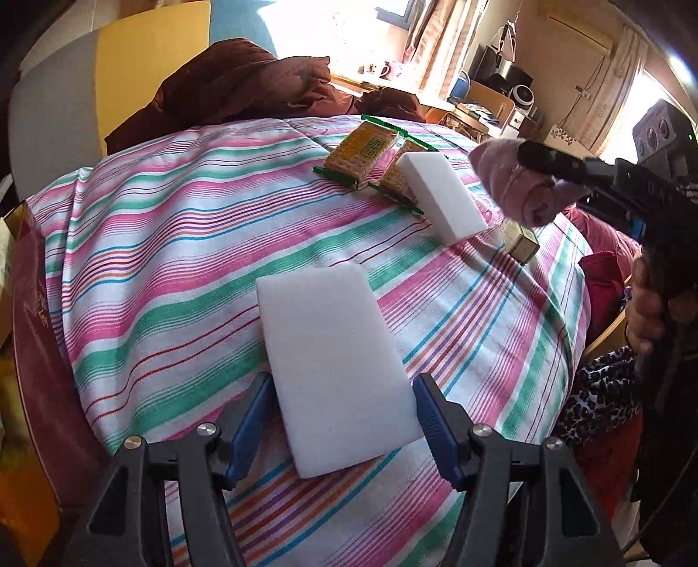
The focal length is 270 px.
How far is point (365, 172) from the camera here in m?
0.251

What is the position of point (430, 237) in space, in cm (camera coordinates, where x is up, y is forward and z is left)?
(6.2, 22.9, -7.9)

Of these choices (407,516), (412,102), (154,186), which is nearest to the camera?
(407,516)

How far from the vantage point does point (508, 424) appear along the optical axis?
137mm

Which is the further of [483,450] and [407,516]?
[407,516]

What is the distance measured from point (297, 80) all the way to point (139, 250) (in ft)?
1.147

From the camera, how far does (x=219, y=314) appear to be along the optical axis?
141 millimetres

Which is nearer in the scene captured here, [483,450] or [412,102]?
[483,450]

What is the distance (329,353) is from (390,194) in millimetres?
198

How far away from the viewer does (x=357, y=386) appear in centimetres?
10.8

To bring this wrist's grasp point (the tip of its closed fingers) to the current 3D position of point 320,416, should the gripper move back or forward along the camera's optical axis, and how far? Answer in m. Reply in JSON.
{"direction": "back", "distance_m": 0.031}

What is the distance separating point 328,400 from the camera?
103mm

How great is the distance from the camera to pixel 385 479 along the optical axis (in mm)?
108

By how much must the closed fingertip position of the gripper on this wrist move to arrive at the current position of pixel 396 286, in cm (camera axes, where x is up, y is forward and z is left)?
(4.8, 5.4, -3.7)

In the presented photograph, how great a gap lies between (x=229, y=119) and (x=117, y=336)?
1.202ft

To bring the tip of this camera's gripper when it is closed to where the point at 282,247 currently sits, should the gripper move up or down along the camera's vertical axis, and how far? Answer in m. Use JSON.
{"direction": "up", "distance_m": 0.075}

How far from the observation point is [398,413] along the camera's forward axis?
106 mm

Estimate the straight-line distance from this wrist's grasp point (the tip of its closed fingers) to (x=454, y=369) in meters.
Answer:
0.073

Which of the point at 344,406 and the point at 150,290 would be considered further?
the point at 150,290

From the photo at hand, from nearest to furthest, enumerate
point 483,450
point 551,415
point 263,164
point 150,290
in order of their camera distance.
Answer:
point 483,450
point 150,290
point 551,415
point 263,164

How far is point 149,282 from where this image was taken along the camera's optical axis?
0.133 meters

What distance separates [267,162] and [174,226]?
0.145m

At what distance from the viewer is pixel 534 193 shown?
122 millimetres

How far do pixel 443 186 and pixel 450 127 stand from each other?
1742 mm

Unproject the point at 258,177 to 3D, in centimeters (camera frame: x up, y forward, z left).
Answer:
(12.8, 23.7, 8.5)

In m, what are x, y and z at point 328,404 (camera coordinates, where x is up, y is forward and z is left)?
(-0.040, 0.102, 0.006)

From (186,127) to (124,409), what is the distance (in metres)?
0.421
